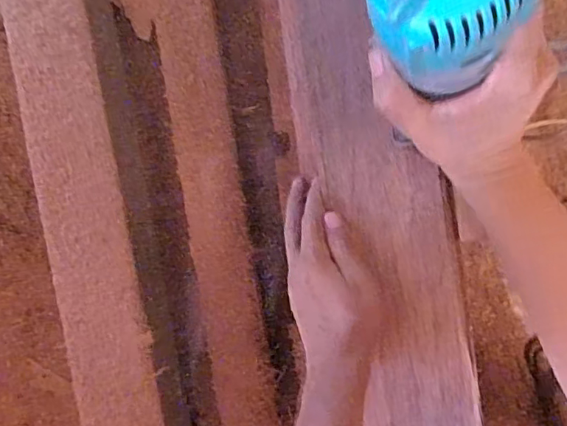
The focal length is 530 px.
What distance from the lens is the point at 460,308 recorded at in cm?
42.5

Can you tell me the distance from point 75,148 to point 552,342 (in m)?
0.546

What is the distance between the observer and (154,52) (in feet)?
2.255

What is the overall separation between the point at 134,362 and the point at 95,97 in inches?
12.40

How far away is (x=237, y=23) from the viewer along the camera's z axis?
2.325ft

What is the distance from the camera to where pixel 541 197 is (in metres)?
0.359

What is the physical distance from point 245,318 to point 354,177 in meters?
0.297

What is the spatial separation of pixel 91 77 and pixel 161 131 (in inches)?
3.99

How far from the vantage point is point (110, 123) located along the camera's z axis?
64.1 centimetres

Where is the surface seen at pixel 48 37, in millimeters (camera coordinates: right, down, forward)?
(-287, -212, 659)

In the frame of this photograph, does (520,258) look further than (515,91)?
Yes

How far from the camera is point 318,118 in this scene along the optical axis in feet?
1.514

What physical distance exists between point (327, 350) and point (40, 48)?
52.3 centimetres

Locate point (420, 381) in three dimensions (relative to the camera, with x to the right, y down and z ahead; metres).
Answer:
(0.112, 0.139, 0.432)

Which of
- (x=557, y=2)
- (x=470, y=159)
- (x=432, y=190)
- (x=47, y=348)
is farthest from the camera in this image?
(x=557, y=2)

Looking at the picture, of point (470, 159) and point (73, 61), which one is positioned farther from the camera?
point (73, 61)

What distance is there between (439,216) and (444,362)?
0.117 meters

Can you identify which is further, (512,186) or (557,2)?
(557,2)

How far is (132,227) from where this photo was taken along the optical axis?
63.9cm

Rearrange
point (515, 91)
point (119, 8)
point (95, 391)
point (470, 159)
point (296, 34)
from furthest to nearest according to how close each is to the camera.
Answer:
point (119, 8)
point (95, 391)
point (296, 34)
point (470, 159)
point (515, 91)

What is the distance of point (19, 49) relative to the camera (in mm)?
676

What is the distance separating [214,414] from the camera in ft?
2.208

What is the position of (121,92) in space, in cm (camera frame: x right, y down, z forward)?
(-19.9, -14.5, 65.8)
